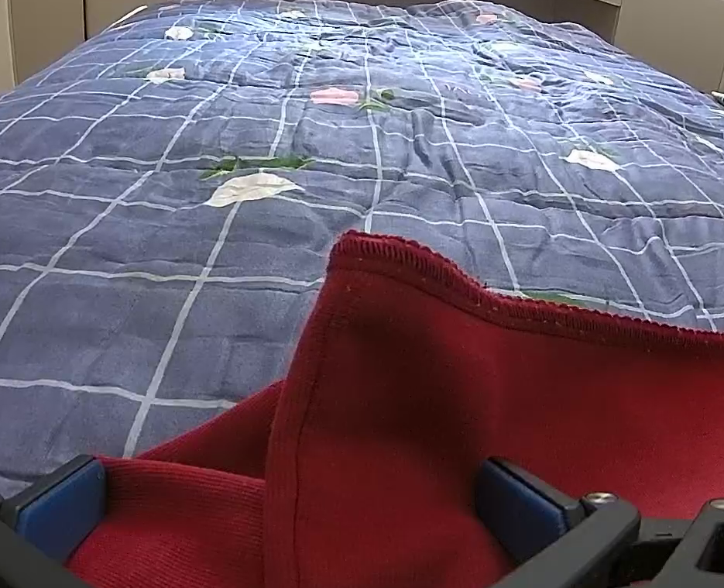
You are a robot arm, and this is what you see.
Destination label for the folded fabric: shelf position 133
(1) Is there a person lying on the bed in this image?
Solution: No, there is no person lying on the bed.
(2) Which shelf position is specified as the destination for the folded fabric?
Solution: The specified destination is shelf position 133.
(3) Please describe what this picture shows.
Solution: The picture shows a red piece of fabric between the blue-padded fingers of a gripper, in front of a bed covered by a blue quilt with white grid lines and a floral pattern.
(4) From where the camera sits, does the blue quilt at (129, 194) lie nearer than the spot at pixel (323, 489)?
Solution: no
